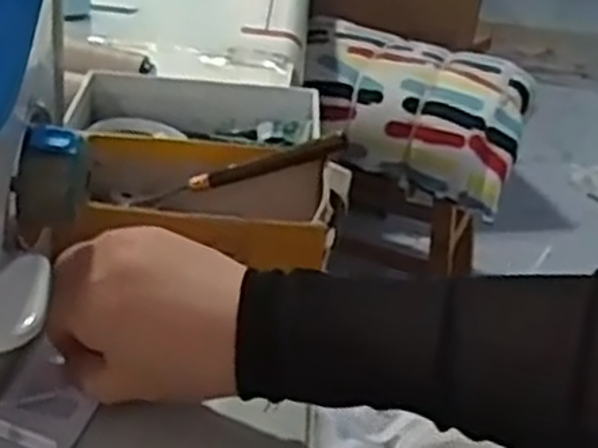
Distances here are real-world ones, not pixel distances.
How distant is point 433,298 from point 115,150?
0.757 feet

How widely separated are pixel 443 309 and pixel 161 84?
12.15 inches

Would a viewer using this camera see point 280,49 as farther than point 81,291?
Yes

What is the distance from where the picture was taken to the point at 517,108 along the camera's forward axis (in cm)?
162.8

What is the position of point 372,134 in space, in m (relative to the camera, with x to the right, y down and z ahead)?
(0.122, -0.150, 1.580)

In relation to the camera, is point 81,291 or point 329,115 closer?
point 81,291

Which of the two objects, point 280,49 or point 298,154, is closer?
point 298,154

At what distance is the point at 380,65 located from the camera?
1636 millimetres

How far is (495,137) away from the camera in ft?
5.179

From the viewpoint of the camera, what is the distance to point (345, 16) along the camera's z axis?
1.783m

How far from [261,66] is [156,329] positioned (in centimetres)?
51.2

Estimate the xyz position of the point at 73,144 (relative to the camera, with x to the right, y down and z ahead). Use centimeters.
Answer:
(-9.3, -3.3, 38.4)

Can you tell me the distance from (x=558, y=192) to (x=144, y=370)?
212.3cm

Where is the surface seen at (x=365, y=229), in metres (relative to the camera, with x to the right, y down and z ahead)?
(0.146, 0.011, 2.097)

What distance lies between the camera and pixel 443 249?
1735mm

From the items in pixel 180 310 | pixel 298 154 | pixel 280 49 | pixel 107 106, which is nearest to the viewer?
pixel 180 310

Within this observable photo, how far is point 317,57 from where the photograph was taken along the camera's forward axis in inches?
65.13

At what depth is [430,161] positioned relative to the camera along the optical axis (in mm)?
1562

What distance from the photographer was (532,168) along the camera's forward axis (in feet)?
8.118

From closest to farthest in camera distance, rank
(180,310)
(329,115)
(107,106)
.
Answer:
(180,310) → (107,106) → (329,115)

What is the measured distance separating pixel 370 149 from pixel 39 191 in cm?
123.1

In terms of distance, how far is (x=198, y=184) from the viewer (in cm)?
54.0

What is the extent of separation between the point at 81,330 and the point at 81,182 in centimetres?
6.3
